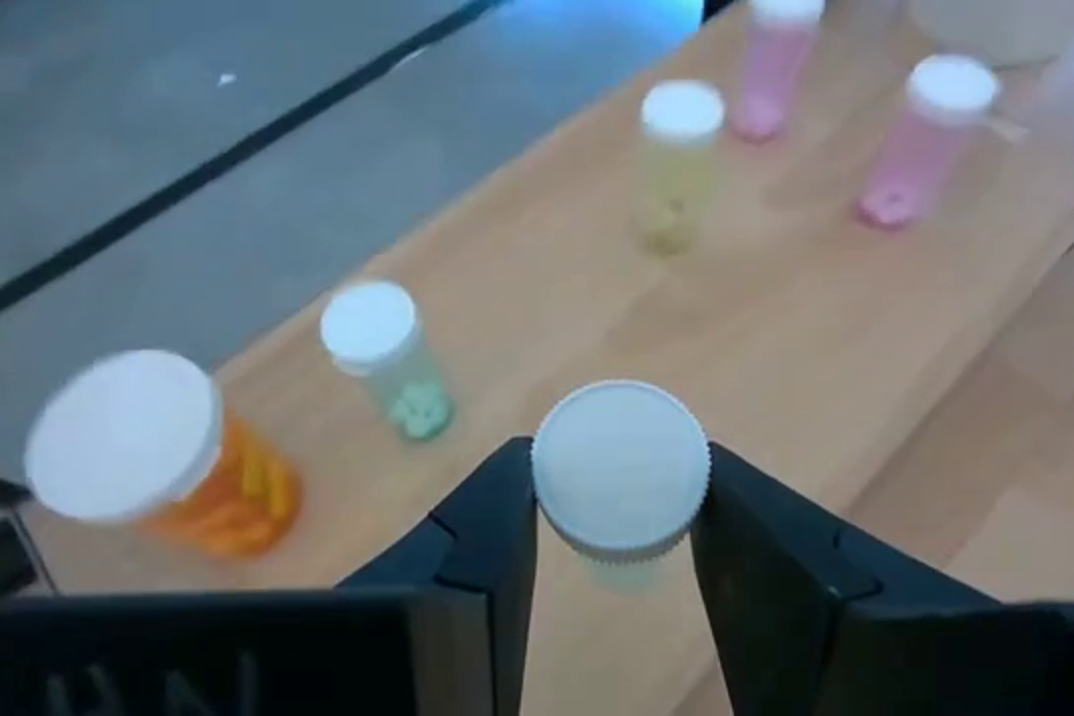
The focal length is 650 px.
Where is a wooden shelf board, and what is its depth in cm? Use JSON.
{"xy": [792, 299], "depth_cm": 24.6}
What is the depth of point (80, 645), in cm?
3.5
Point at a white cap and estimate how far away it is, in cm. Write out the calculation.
Pixel: (619, 468)
Edges: (555, 404), (685, 534)
Size in pixels = √((685 − 555)² + (534 − 404)²) = 184 px
True size ≈ 2.7 cm
Distance = focal length × true size ÷ size in pixels = 650 × 2.7 ÷ 184 = 9.5 cm
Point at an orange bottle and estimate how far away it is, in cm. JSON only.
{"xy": [146, 468], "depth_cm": 15.5}
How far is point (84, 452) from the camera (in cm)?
15.7
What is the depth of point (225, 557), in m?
0.207
